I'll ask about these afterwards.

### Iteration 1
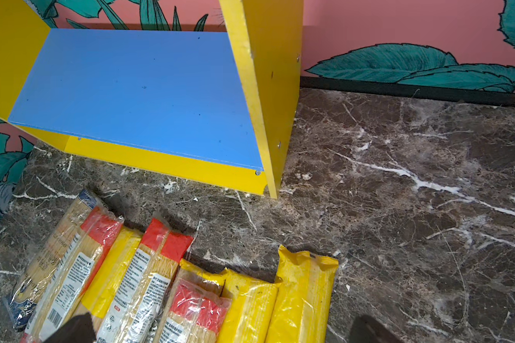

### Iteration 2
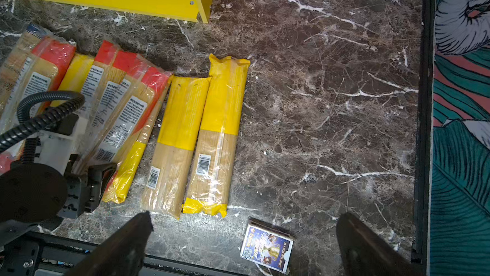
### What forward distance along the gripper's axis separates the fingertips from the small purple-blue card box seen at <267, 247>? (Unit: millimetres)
157 mm.


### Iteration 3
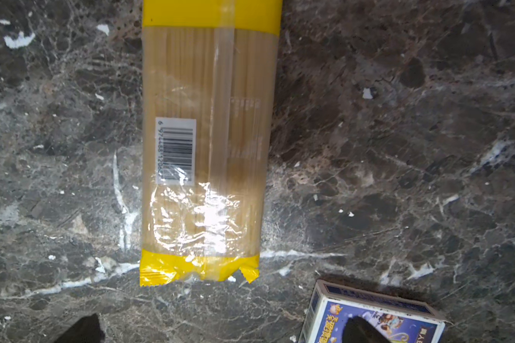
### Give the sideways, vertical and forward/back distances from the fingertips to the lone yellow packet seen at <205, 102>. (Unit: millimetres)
Left by 10 mm / up by 58 mm / forward by 91 mm.

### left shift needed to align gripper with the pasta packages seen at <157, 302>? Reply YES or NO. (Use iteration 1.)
YES.


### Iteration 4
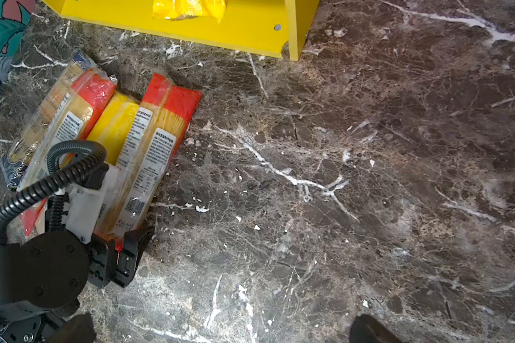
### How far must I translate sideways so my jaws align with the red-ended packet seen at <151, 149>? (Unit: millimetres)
Left by 107 mm.

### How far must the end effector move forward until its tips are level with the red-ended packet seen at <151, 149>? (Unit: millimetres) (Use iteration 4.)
311 mm.

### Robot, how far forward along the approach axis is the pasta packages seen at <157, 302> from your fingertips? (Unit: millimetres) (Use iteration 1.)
241 mm.

